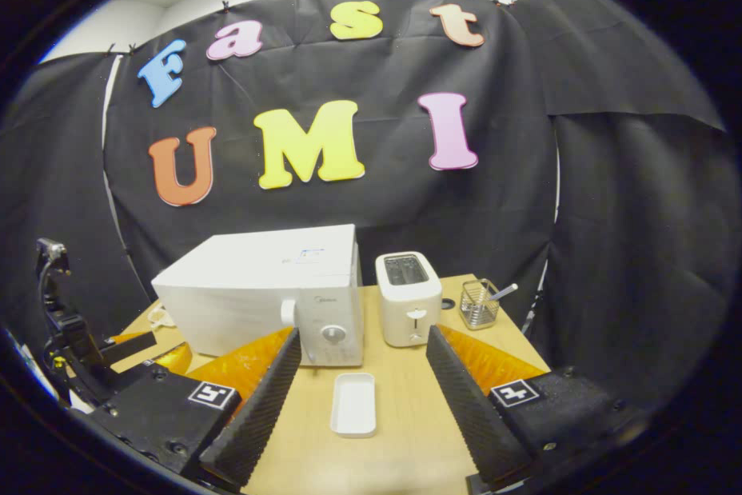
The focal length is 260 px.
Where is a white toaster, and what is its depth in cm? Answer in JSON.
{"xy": [408, 298], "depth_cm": 46.5}
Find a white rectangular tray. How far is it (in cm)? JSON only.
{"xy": [353, 405], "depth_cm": 35.1}
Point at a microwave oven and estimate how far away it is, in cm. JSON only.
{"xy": [264, 289], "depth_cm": 38.7}
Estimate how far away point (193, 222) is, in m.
0.84
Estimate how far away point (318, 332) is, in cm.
40.8
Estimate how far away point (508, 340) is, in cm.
45.5
